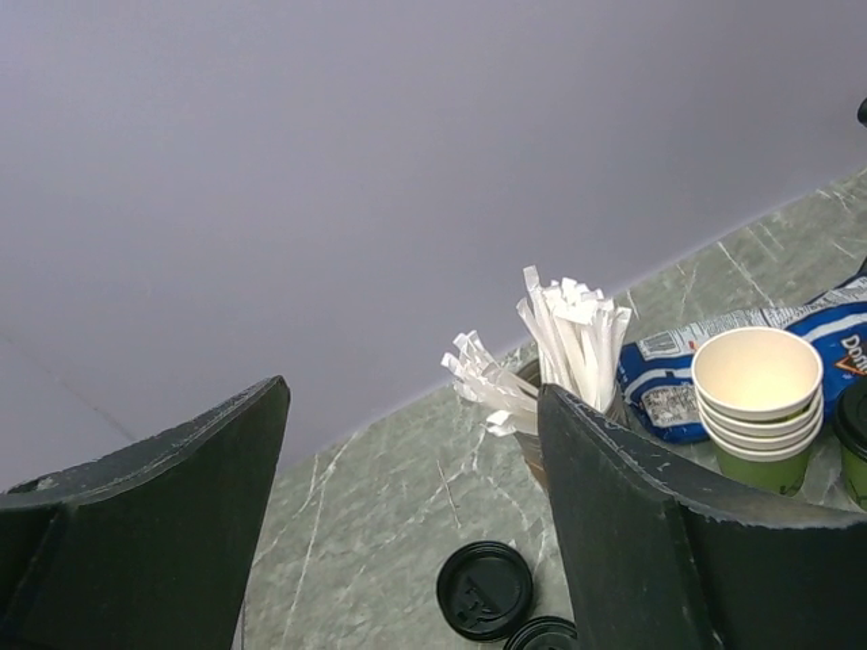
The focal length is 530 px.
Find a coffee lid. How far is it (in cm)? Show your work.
Pixel: (485, 578)
Edges: (436, 591), (533, 591)
Apparent span = 533 - 436 = 97 px
Real span: about 9.2 cm
Distance = focal length * real span / apparent span = 530 * 9.2 / 97 = 50.3 cm
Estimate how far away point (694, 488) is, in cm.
7.6
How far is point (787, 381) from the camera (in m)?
0.41
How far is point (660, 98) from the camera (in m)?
0.62
